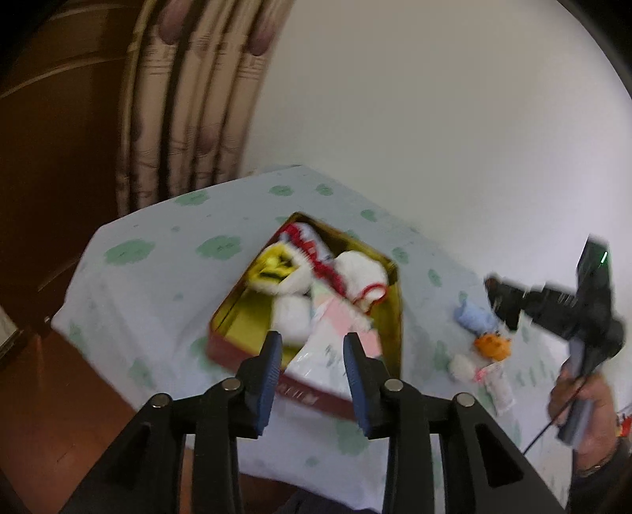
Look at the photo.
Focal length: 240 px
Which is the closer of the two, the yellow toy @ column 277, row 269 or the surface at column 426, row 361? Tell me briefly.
The yellow toy @ column 277, row 269, I think.
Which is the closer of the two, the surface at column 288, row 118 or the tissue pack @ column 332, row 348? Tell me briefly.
The tissue pack @ column 332, row 348, I think.
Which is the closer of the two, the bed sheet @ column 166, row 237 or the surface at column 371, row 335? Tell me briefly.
The surface at column 371, row 335, I think.
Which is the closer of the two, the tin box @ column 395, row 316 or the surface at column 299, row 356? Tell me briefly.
The surface at column 299, row 356, I think.
